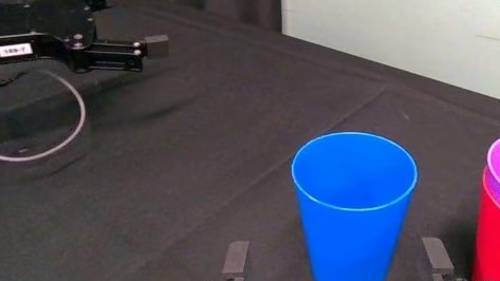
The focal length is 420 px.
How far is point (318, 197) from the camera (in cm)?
25.1
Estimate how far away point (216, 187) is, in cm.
32.6
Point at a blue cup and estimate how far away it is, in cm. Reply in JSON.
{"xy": [354, 178], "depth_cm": 25.3}
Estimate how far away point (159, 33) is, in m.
0.62
